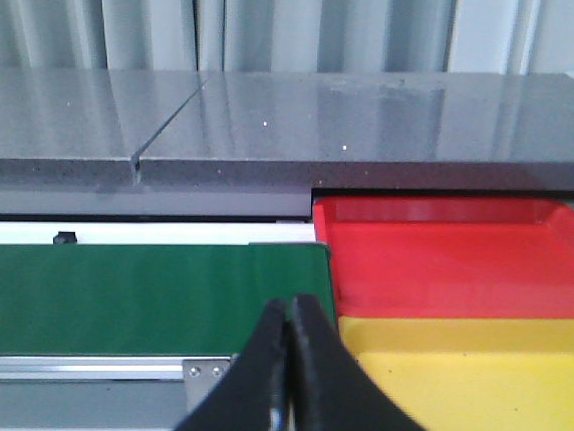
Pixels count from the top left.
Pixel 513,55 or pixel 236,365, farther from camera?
pixel 513,55

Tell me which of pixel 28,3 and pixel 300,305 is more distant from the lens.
pixel 28,3

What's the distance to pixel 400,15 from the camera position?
about 116 centimeters

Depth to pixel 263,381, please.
about 8 centimeters

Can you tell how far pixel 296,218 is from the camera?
about 67 centimeters

